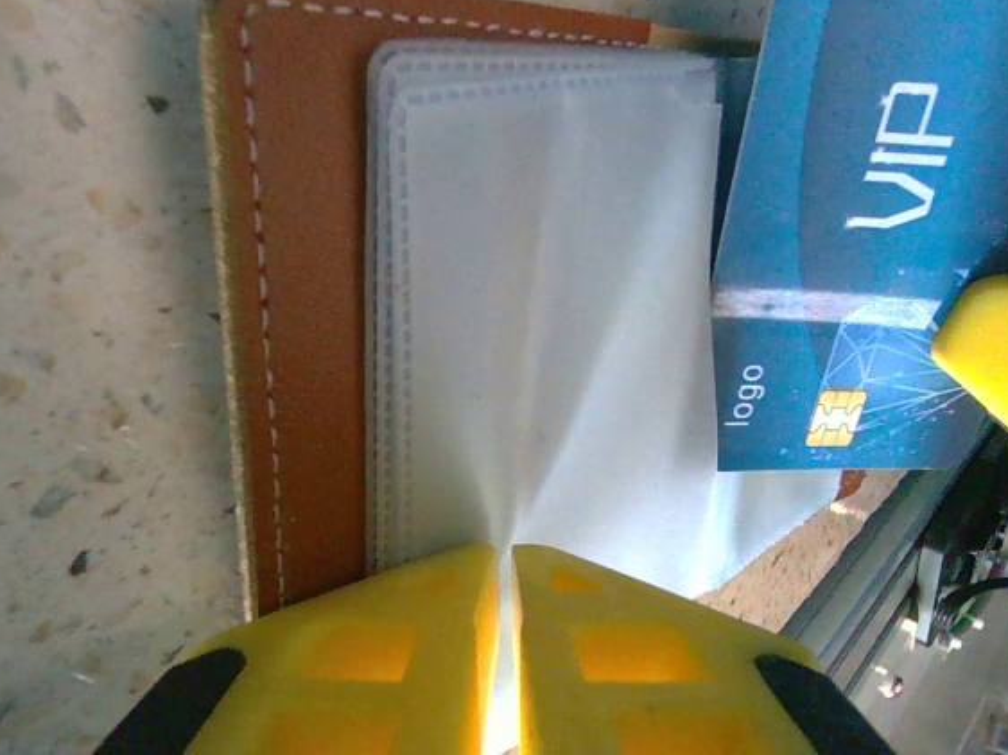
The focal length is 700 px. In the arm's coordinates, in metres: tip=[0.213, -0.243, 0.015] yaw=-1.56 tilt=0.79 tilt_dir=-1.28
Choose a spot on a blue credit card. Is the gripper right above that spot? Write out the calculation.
Blue credit card: at (901, 164)
Spot straight below the gripper: (456, 553)
Error right in the image ≈ 0.053 m
Error up in the image ≈ 0.053 m
Image right, in the arm's axes = (cos(yaw), sin(yaw)) = (cos(-1.56), sin(-1.56)) = (0.011, -1.000)
Image up, in the arm's axes = (-sin(yaw), cos(yaw)) = (1.000, 0.011)
Move = error right · image right + error up · image up = 0.053 · (0.011, -1.000) + 0.053 · (1.000, 0.011) = (0.054, -0.052) m
Target = tip + move = (0.213, -0.243) + (0.054, -0.052) = (0.267, -0.295) m
Length of the move = √(0.054² + (-0.052)²) = 0.075 m
Lined up (within 0.02 m)? 0.075 ≥ 0.02, so no
